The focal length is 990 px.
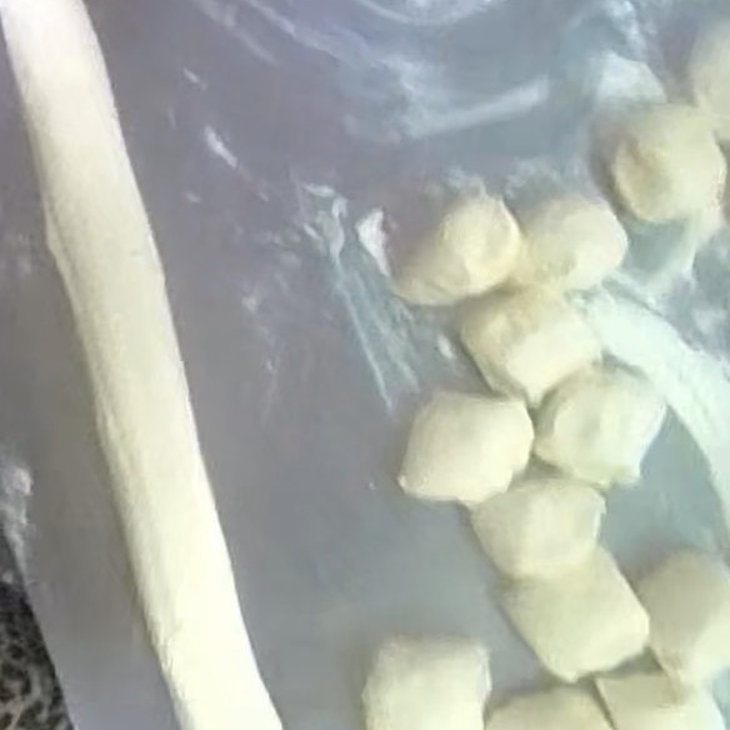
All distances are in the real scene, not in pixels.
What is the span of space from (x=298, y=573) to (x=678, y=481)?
175 mm

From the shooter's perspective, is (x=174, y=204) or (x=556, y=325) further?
(x=174, y=204)

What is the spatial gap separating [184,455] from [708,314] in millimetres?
251

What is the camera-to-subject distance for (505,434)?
0.429m

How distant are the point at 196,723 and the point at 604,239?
27.1cm

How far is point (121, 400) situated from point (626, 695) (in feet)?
0.807

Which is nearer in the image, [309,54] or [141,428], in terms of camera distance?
[141,428]

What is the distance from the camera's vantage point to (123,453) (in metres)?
0.423

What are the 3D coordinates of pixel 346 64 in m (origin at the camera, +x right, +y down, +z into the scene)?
(-0.009, -0.150, 0.490)

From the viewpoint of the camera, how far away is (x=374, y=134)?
48.3 cm

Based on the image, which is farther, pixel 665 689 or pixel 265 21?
pixel 265 21

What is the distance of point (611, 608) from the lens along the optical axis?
0.417 meters

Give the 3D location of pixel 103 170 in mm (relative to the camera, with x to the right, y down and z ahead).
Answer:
(-119, -88, 449)

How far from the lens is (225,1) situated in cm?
49.7

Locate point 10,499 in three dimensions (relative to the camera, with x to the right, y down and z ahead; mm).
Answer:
(-160, 60, 455)

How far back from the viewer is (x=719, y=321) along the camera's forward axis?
1.533ft

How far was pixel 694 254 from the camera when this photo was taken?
46.8 centimetres

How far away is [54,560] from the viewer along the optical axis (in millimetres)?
459

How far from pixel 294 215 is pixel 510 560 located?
189 millimetres

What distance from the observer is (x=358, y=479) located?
17.89 inches
